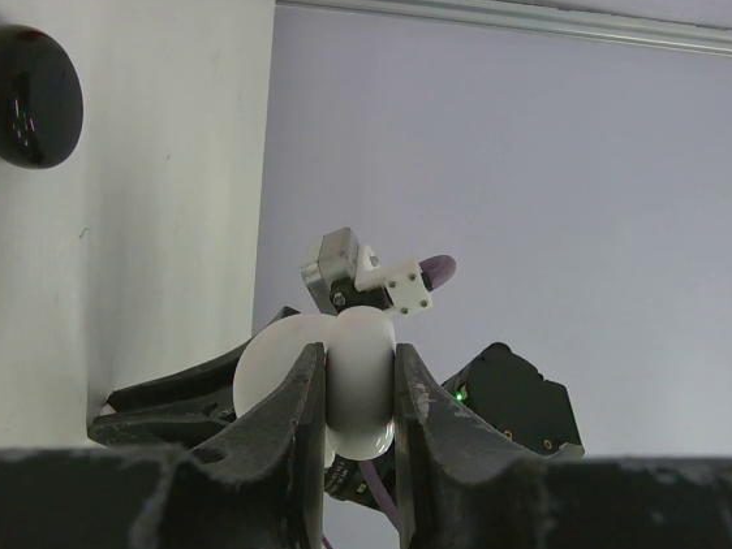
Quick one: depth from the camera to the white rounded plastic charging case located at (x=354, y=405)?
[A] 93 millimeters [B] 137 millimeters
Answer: B
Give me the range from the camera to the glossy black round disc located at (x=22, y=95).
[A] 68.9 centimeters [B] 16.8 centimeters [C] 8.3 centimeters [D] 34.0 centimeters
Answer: B
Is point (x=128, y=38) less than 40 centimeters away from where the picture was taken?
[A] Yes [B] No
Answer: A
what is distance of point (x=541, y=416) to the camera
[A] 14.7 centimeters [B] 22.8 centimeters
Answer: B
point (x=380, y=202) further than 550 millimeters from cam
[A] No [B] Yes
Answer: B
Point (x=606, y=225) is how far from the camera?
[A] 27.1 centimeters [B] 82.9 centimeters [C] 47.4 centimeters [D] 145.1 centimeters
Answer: B
